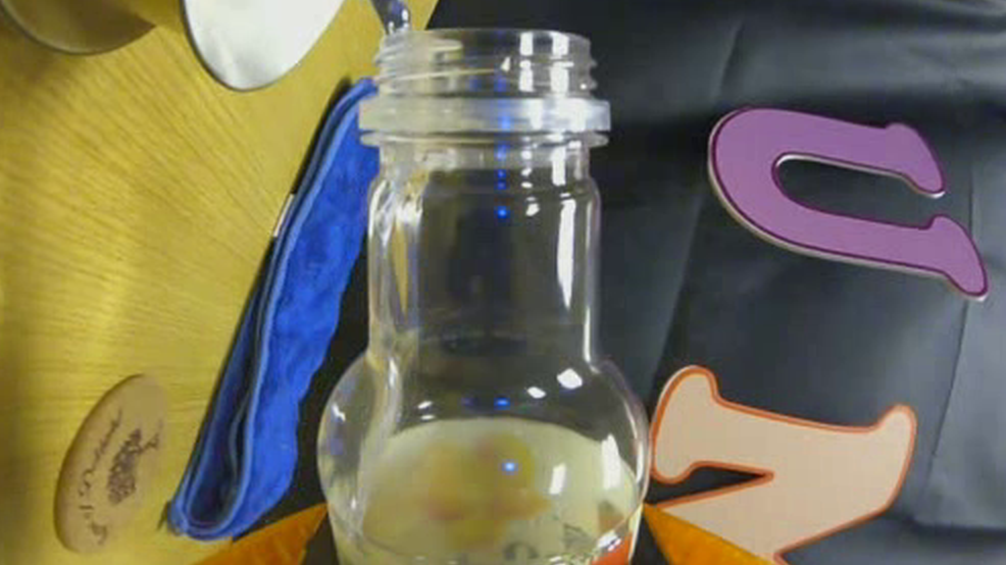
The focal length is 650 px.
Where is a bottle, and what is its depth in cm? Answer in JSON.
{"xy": [484, 453], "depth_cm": 9.1}
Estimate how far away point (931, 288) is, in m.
0.667
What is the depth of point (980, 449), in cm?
61.7
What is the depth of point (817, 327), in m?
0.624
